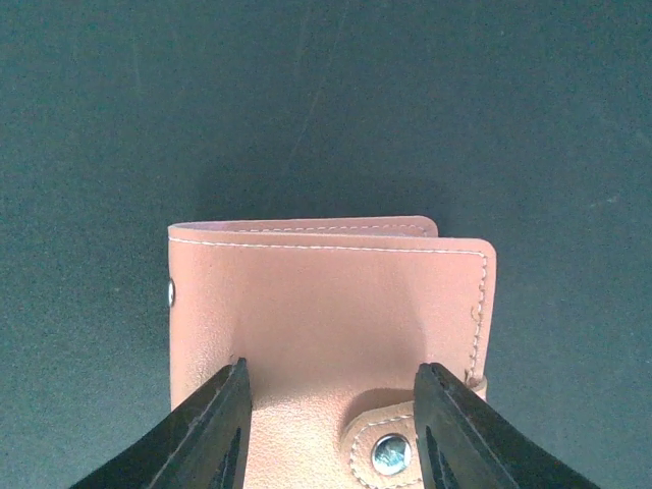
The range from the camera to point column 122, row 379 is 0.110 m.
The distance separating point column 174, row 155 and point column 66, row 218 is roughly 0.033 m.
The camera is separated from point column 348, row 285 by 0.091 m.
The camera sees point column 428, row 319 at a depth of 0.094 m.
